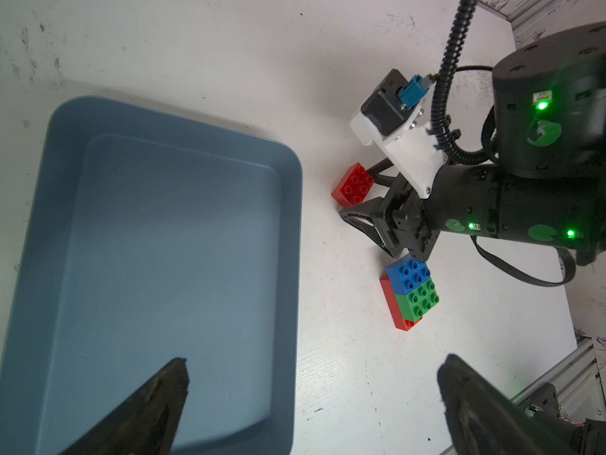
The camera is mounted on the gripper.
- Tell me the distance from the viewpoint to the grey-blue tray at (153, 256).
- That's 23 centimeters.
- When you look at this photo, can you tell me which of the two, the point at (64, 159) or the point at (325, 346), is positioned farther away from the camera that took it?
- The point at (325, 346) is farther.
- Of the point at (331, 438) and the point at (135, 189), which is a longer way from the camera?
- Probably the point at (331, 438).
- Depth estimate for the point at (357, 313), please.
- I'd estimate 30 centimeters.
- Distance of the point at (320, 85) from the lens?
- I'd say 32 centimeters.
- how far away is the point at (506, 216) from the camera in this shot
- About 17 centimeters from the camera.
